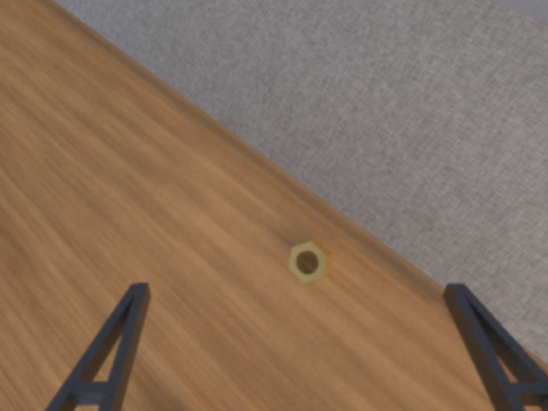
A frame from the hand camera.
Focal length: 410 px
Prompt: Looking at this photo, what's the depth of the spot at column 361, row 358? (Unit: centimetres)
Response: 13.4 cm.

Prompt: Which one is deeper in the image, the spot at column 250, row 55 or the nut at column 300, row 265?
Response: The spot at column 250, row 55.

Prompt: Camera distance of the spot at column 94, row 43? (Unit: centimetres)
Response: 20.0 cm.

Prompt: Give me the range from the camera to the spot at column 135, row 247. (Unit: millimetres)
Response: 183 mm.

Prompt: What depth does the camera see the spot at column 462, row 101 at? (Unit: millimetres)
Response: 750 mm.

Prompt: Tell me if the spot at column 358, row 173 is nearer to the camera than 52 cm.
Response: No.

